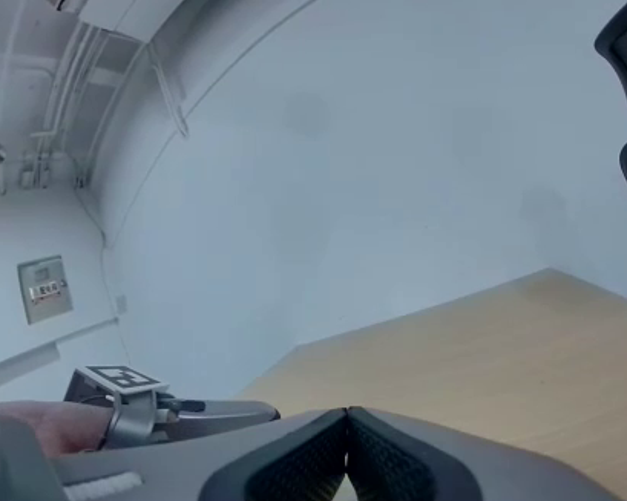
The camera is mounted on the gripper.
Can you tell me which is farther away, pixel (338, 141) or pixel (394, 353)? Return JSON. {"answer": "pixel (338, 141)"}
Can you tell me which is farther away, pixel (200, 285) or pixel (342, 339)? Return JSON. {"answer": "pixel (200, 285)"}
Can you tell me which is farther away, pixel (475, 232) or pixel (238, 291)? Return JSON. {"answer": "pixel (238, 291)"}
